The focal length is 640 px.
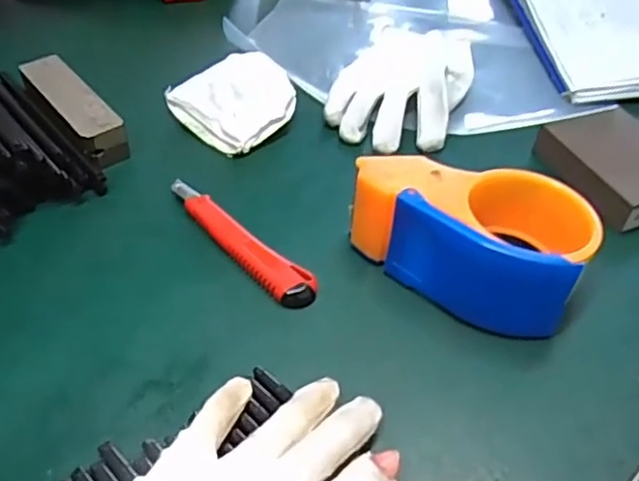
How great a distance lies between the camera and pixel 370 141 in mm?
481

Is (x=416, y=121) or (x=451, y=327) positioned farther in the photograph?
(x=416, y=121)

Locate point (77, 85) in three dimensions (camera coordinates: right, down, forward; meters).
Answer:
(-0.184, -0.118, 0.486)

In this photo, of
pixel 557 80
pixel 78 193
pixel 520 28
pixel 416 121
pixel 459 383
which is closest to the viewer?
pixel 459 383

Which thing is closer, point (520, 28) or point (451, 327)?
point (451, 327)

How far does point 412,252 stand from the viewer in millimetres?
364

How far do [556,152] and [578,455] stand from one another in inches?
8.73

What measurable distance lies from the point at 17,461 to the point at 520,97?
1.505ft

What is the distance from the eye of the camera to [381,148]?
47.6 centimetres

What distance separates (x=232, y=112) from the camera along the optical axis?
0.49 m

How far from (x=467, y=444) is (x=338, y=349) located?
3.24 inches

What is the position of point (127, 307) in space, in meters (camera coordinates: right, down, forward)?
(-0.112, 0.039, 0.372)

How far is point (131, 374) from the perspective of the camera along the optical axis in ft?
1.11

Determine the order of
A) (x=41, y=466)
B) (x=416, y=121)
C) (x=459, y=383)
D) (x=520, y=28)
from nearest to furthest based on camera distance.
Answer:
1. (x=41, y=466)
2. (x=459, y=383)
3. (x=416, y=121)
4. (x=520, y=28)

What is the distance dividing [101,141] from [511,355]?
1.010 ft

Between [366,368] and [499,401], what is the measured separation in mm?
71

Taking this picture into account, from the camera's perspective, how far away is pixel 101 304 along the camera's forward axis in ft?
1.22

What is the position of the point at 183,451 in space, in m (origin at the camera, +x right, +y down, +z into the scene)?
(-0.061, 0.094, 0.286)

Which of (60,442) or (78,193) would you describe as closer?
(60,442)

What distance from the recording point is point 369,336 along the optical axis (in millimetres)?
355

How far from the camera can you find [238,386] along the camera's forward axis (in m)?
0.32

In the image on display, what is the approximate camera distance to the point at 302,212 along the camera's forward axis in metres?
0.43

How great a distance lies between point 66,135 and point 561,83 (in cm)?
39.8
